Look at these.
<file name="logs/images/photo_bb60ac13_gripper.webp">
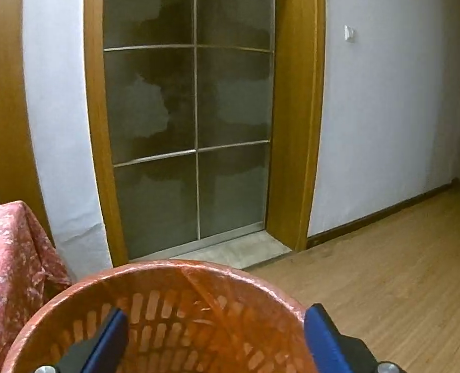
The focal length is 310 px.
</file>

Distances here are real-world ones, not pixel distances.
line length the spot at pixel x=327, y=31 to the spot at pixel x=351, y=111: 0.48 m.
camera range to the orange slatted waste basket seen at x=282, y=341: 0.26 m.
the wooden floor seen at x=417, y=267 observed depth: 1.54 m.
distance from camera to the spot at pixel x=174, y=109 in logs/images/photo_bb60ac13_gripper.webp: 1.36 m.
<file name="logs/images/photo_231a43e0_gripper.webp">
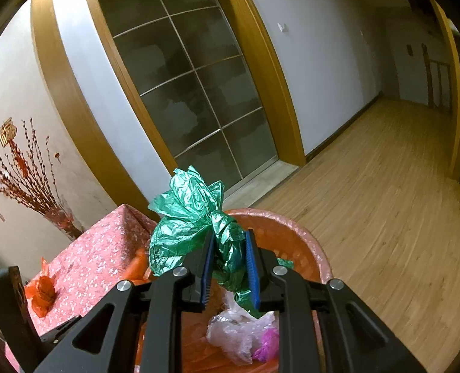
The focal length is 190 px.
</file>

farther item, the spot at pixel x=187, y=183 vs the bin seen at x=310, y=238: The bin seen at x=310, y=238.
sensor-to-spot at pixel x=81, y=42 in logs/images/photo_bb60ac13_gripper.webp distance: 0.80 m.
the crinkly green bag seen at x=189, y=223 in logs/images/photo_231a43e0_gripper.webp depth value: 0.13 m.
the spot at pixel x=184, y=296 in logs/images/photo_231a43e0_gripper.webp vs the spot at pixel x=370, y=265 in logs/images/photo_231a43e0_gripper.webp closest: The spot at pixel x=184, y=296 in logs/images/photo_231a43e0_gripper.webp.
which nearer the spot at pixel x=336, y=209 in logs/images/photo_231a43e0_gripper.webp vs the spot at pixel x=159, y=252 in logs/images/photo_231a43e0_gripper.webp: The spot at pixel x=159, y=252 in logs/images/photo_231a43e0_gripper.webp.
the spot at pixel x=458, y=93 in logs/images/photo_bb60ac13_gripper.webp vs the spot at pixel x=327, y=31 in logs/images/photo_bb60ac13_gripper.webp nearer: The spot at pixel x=327, y=31 in logs/images/photo_bb60ac13_gripper.webp.
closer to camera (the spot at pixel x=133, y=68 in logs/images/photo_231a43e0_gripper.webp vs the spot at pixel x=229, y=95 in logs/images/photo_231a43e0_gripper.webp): The spot at pixel x=133, y=68 in logs/images/photo_231a43e0_gripper.webp.
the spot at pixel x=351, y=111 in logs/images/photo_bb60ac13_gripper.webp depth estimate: 1.58 m.
